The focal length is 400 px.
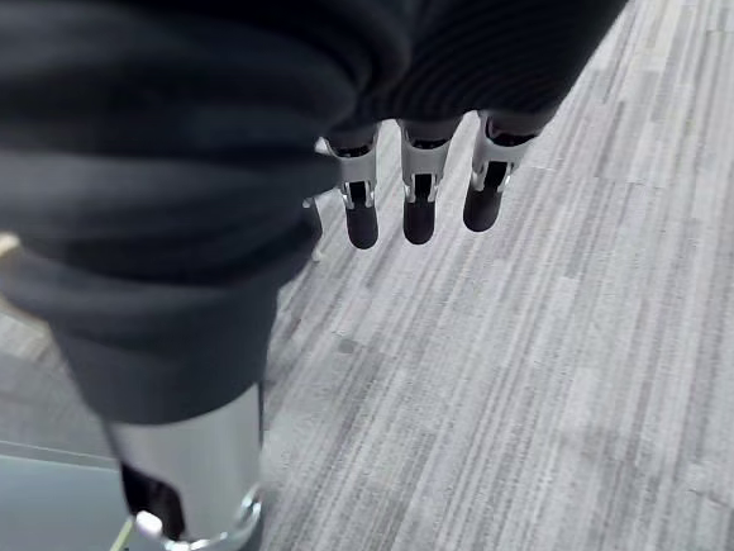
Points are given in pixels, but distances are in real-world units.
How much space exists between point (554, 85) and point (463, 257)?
2.204ft

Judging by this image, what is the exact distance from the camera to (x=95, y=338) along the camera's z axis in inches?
2.10

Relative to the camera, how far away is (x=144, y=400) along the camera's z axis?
0.059 m

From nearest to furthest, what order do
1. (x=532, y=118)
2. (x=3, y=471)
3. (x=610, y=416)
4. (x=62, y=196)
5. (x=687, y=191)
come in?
1. (x=62, y=196)
2. (x=532, y=118)
3. (x=3, y=471)
4. (x=610, y=416)
5. (x=687, y=191)

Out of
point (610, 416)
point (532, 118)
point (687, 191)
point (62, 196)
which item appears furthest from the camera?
point (687, 191)

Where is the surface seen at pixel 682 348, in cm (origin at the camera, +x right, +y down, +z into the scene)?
(45.2, 10.6, 58.5)

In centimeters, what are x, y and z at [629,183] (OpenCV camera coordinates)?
(47.8, -16.7, 75.9)

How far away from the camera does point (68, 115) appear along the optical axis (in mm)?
43

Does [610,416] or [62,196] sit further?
[610,416]

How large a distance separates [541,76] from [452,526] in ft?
1.883

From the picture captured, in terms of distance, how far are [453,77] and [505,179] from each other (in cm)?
8.0

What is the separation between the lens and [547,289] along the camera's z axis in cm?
67.3

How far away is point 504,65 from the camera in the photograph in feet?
0.249

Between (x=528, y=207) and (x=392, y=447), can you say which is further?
(x=528, y=207)

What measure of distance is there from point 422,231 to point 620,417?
1.746ft

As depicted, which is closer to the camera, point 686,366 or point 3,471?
point 3,471

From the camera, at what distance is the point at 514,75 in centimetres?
7.9

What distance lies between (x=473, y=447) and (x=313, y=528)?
9.98 inches

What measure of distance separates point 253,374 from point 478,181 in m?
0.118

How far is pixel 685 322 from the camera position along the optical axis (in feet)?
1.986

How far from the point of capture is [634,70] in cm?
92.0

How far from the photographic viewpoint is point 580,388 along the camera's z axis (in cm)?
58.1

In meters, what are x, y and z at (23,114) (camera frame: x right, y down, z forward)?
(-0.038, -0.018, 0.043)
